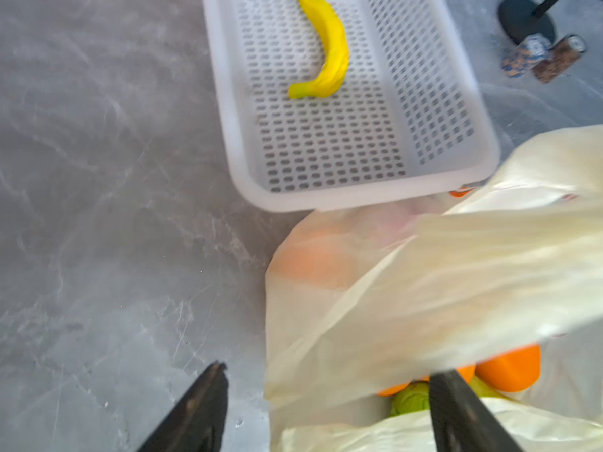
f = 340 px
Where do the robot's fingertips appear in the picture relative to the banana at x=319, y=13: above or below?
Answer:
In the picture, the robot's fingertips are below the banana at x=319, y=13.
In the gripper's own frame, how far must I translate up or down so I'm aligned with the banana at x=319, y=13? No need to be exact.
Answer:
Move 3 inches up.
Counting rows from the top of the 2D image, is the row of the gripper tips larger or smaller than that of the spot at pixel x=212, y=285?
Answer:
The row number is larger for the gripper tips.
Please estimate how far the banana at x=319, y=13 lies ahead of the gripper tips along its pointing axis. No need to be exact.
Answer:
Roughly 16 inches ahead of the tips.
